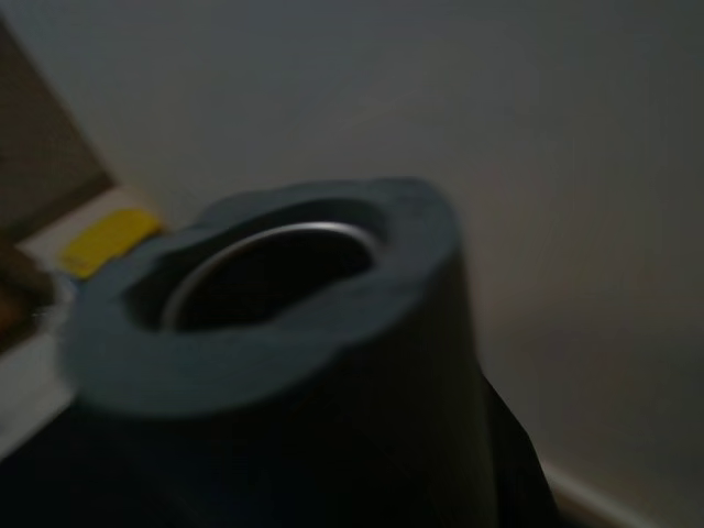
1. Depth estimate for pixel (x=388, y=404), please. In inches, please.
approximately 3.4 in
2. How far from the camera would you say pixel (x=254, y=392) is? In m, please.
approximately 0.092 m
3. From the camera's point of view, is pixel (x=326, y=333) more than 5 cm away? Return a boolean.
true
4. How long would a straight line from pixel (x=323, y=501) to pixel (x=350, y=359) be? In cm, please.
approximately 3.0 cm
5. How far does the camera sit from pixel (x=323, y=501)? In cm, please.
approximately 8.6 cm
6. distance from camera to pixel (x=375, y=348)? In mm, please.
approximately 87 mm
